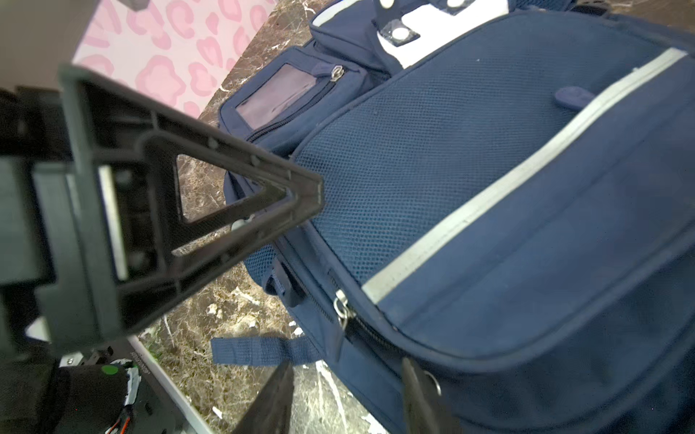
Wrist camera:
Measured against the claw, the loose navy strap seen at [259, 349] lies left.
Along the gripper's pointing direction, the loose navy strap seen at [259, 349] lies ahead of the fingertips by 100 millimeters.
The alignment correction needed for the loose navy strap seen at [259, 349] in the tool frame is 83 millimeters to the left and 131 millimeters down.
